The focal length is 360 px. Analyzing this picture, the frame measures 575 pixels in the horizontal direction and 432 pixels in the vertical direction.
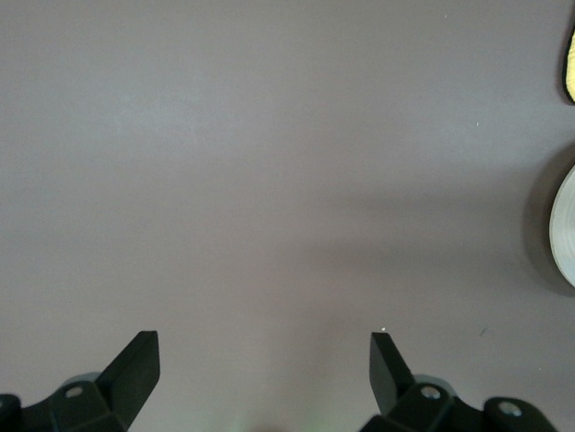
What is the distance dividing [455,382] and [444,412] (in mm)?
701

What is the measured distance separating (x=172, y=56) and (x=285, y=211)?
1.030 feet

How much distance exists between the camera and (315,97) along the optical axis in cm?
59.1

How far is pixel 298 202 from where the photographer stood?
2.032 ft

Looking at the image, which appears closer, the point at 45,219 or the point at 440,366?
the point at 45,219

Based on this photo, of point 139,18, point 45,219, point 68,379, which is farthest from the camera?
point 68,379

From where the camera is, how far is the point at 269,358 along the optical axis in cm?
66.9

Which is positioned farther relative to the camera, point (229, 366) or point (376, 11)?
point (229, 366)

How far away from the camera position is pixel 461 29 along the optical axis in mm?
576

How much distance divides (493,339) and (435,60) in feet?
1.684

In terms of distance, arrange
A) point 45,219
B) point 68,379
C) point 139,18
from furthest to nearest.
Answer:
1. point 68,379
2. point 45,219
3. point 139,18

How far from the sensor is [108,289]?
644 millimetres

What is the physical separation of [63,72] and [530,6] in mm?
760

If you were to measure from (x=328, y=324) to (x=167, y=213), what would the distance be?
1.154ft

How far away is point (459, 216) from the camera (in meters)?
0.628

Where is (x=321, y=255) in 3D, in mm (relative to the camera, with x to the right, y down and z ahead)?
(60, 70, 636)

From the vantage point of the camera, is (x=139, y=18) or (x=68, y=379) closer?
(x=139, y=18)

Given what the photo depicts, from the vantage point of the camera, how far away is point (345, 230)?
2.063 ft

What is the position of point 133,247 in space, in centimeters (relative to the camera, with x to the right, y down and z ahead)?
(-27.2, 5.5, 63.1)

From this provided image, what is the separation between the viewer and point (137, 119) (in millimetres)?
595

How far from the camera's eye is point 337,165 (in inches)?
23.99

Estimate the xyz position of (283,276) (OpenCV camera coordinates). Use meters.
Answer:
(-0.007, 0.109, 0.642)

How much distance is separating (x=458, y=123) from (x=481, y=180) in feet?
0.346
